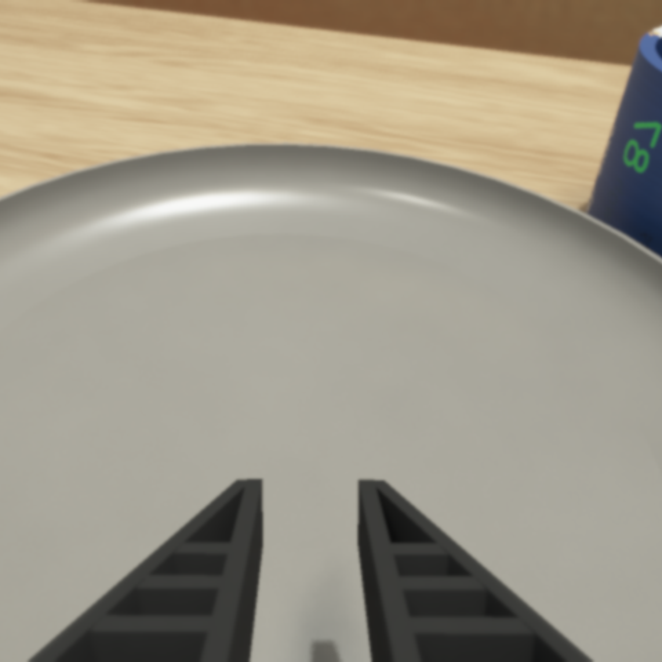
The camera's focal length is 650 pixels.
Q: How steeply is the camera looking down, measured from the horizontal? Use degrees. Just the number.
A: 41
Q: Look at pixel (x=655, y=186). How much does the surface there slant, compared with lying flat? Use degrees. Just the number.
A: 88
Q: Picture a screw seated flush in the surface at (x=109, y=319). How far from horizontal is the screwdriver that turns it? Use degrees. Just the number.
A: 90
